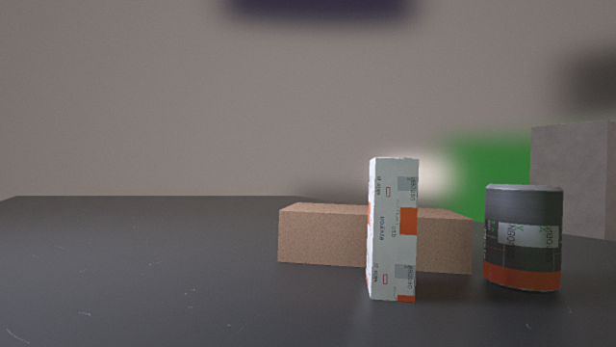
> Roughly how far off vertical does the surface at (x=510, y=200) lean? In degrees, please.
0
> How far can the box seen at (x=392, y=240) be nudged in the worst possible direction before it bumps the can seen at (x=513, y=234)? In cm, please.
9.5
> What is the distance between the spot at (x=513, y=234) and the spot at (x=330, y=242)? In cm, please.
20.2
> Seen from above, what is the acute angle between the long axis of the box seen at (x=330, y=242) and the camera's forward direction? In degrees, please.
82
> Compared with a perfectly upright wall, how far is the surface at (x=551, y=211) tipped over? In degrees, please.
0
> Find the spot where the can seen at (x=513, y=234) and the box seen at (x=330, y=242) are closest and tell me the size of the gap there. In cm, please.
1.3
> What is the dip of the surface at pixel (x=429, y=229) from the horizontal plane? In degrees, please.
90
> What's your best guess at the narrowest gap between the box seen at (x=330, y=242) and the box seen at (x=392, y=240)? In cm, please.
4.7
